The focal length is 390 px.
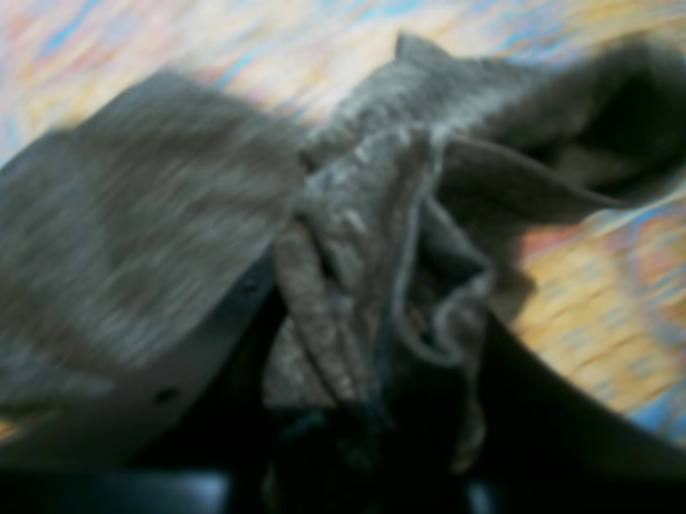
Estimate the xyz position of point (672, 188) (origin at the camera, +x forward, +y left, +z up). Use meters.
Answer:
(0.253, -0.217, 0.045)

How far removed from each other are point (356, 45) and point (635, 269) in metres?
0.216

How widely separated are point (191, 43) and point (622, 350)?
29.5 centimetres

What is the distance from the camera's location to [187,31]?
0.224 meters

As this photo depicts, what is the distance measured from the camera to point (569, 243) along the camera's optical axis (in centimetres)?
22.5

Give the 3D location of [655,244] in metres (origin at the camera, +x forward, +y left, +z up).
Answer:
(0.236, -0.192, 0.008)

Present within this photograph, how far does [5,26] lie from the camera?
0.206 meters

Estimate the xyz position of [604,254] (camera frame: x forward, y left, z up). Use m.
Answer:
(0.227, -0.154, 0.001)

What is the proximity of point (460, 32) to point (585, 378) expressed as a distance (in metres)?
0.228

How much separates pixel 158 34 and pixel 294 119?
0.297ft

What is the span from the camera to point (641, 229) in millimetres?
238

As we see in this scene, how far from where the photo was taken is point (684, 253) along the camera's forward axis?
0.238 m

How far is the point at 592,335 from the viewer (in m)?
0.211

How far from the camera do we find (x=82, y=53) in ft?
0.685

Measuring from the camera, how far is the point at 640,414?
0.665 ft

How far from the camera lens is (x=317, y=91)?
0.227m

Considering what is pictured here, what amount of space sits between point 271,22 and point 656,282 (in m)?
0.277

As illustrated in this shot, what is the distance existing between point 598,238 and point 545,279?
0.160ft
